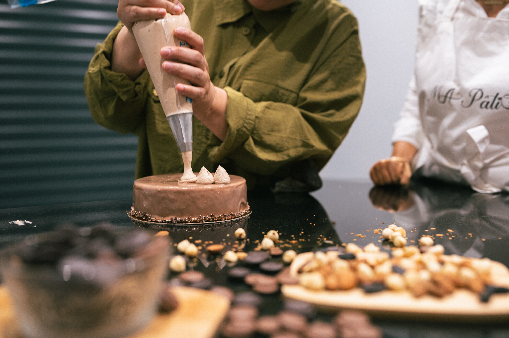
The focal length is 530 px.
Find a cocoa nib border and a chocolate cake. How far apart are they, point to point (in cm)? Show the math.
Cocoa nib border: at (187, 219), depth ≈ 83.1 cm
Chocolate cake: at (188, 200), depth ≈ 82.7 cm
Offset in the image plane ≈ 3.2 cm
Depth offset = 83.1 − 82.7 = 0.4 cm
Distance = √(offset in the image plane² + depth offset²) = √(3.2² + 0.4²) = 3.2 cm
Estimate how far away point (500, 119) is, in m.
1.110
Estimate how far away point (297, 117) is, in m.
1.034
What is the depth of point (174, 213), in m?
0.832
